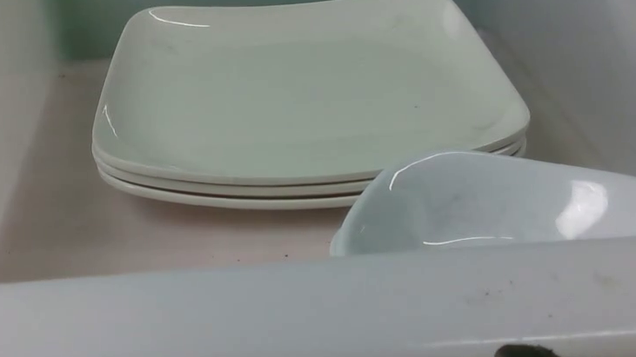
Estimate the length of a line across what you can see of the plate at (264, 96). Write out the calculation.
Real size: about 23.5 cm
Edge pixels: (99, 105), (506, 76)
Size in pixels = sqrt((506 - 99)^2 + (105 - 76)^2) = 408 px
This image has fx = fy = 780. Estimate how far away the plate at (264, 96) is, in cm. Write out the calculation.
Distance from the camera = focal length * real size / size in pixels = 780 * 23.5 / 408 = 44.9 cm
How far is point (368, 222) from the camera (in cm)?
31.5
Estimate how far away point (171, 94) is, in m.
0.495
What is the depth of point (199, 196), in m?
0.386
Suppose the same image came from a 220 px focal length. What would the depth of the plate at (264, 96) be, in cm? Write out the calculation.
Distance from the camera = focal length * real size / size in pixels = 220 * 23.5 / 408 = 12.7 cm
